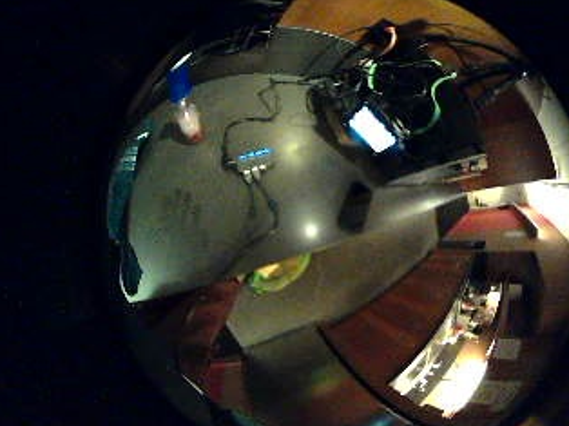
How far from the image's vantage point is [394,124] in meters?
0.200

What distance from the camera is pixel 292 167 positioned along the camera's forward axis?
1.158ft

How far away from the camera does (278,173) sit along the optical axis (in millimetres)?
347

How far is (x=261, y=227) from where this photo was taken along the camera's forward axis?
327 millimetres

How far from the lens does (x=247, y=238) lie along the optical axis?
1.050 ft

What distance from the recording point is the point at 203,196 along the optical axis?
1.032ft

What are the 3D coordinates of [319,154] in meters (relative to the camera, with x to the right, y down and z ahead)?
(0.094, -0.167, 0.364)

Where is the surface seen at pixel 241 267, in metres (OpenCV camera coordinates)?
(-0.106, 0.127, 0.315)

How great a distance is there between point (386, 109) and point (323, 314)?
1.480 meters

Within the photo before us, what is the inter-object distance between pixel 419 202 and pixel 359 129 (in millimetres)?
434

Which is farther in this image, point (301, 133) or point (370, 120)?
point (301, 133)

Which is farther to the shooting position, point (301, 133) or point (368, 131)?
point (301, 133)

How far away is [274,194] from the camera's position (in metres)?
0.340

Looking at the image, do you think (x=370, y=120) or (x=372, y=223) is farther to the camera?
(x=372, y=223)

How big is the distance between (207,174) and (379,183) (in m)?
0.505

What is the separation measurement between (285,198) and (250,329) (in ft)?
4.384

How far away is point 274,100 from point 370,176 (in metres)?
0.397

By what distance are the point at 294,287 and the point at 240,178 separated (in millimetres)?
1055

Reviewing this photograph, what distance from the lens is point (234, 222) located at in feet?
1.051

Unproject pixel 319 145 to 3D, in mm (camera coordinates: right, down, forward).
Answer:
(95, -197, 367)

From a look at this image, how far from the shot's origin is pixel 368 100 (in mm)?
196
